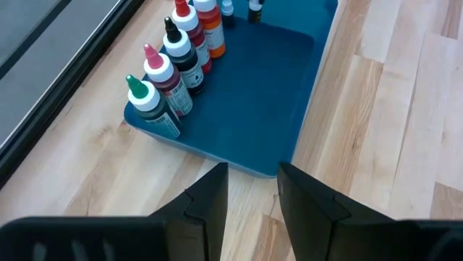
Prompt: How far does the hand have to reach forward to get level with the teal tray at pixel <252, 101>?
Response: Around 22.4 cm.

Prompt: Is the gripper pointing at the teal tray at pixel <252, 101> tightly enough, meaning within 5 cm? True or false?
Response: True.

